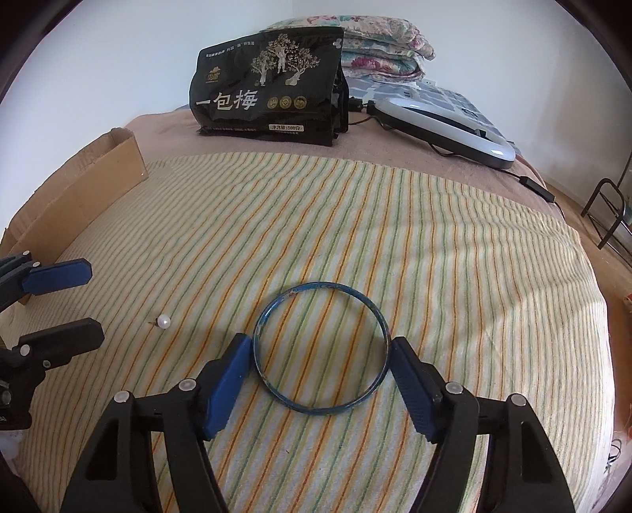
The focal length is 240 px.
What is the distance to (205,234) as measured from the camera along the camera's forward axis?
165 mm

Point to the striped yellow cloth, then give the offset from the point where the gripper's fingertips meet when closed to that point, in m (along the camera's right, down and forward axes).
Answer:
(434, 256), offset (0.077, -0.048, 0.020)

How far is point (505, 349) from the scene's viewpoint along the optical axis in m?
0.110

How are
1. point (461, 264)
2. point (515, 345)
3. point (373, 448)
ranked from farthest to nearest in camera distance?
point (461, 264)
point (515, 345)
point (373, 448)

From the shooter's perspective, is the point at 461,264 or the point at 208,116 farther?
the point at 208,116

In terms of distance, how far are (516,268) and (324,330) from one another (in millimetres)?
158

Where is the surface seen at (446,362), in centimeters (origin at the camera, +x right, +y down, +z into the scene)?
(6.8, 4.7, 11.0)

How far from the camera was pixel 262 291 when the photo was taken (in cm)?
13.6

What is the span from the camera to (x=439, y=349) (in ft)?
0.376

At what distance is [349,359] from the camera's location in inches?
4.47

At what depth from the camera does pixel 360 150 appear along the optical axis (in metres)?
0.252

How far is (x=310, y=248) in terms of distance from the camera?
154mm

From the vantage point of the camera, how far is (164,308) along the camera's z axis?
0.129 meters

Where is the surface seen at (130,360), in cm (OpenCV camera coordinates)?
(-11.2, 5.2, 10.7)

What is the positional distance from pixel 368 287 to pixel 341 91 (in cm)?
23.7

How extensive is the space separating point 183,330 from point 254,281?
0.169 ft

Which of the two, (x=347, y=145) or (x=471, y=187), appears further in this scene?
(x=347, y=145)

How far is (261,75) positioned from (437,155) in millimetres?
248

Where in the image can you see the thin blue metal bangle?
(320, 349)
